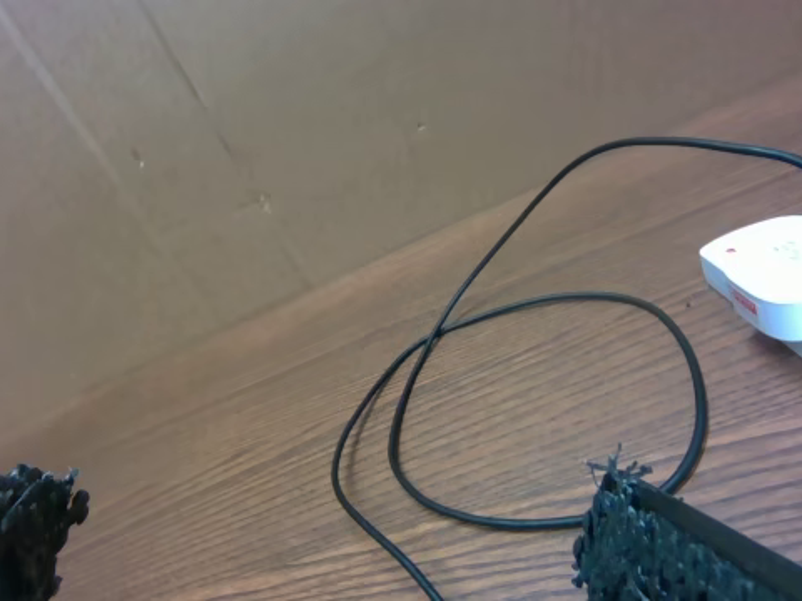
How far sideways must you move the gripper to be aligned with the power strip at (792,277)?
Options: right by 8.4 in | left by 8.4 in
right by 8.4 in
Project the fingertip-to-power strip at (792,277) vector onto the approach axis: how long is it?
Options: 6.3 in | 8.9 in
6.3 in
